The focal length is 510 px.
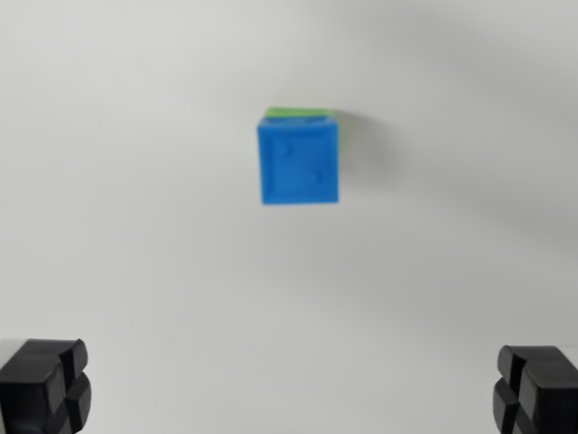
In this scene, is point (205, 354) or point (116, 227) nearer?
point (116, 227)

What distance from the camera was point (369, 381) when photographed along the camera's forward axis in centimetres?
50.8

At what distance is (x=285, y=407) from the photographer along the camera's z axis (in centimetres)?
51.9

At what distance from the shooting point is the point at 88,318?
19.64 inches

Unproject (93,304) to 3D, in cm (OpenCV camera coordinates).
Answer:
(-18.5, 8.2, 49.5)

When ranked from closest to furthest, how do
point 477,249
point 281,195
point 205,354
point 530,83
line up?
point 281,195, point 530,83, point 477,249, point 205,354

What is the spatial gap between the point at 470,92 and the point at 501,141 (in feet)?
0.17

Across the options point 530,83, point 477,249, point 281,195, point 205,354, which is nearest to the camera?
point 281,195

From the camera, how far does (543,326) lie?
0.49 metres

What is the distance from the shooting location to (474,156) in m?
0.45

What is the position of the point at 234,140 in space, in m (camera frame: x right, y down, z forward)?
(-0.047, -0.067, 0.449)

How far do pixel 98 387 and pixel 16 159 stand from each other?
9.14 inches

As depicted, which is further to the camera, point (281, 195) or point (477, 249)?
point (477, 249)

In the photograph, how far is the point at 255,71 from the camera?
434mm

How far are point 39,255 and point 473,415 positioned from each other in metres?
0.45

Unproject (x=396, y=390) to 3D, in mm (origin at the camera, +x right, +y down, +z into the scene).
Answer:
(107, 173, 510)

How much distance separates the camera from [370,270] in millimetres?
478

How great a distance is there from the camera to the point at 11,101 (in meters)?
0.45

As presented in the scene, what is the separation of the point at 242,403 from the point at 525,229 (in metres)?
0.32

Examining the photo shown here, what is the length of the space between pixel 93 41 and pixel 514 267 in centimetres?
41.7

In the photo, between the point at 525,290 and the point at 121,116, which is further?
the point at 525,290

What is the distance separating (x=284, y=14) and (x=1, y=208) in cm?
30.2

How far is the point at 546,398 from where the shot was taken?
3.70 inches
